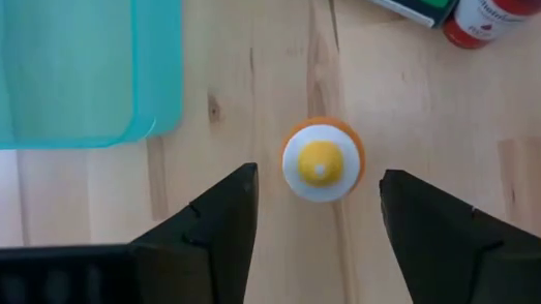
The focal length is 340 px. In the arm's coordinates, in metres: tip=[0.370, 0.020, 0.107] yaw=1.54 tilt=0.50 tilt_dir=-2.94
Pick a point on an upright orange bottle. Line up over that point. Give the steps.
Upright orange bottle: pixel (319, 161)
Where the gripper would land: (323, 179)
Offset right in the image ≈ -0.001 m
Offset up in the image ≈ 0.006 m
Image right, in the arm's axes = (cos(yaw), sin(yaw)) = (cos(1.54), sin(1.54)) = (0.031, 1.000)
Image up, in the arm's axes = (-sin(yaw), cos(yaw)) = (-1.000, 0.031)
Move = offset right × image right + offset up × image up = -0.001 × (0.031, 1.000) + 0.006 × (-1.000, 0.031) = (-0.006, -0.001) m
Target = tip + move = (0.370, 0.020) + (-0.006, -0.001) = (0.364, 0.019) m
Length of the move = √((-0.006)² + (-0.001)²) = 0.006 m
Already lined up (within 0.02 m)? 0.006 < 0.02, so yes
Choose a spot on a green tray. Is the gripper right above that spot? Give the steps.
Green tray: pixel (62, 35)
Where the gripper would land: (323, 179)
Offset right in the image ≈ -0.182 m
Offset up in the image ≈ 0.094 m
Image right, in the arm's axes = (cos(yaw), sin(yaw)) = (cos(1.54), sin(1.54)) = (0.031, 1.000)
Image up, in the arm's axes = (-sin(yaw), cos(yaw)) = (-1.000, 0.031)
Move = offset right × image right + offset up × image up = -0.182 × (0.031, 1.000) + 0.094 × (-1.000, 0.031) = (-0.100, -0.179) m
Target = tip + move = (0.370, 0.020) + (-0.100, -0.179) = (0.270, -0.159) m
Length of the move = √((-0.100)² + (-0.179)²) = 0.205 m
Lined up (within 0.02 m)? 0.205 ≥ 0.02, so no
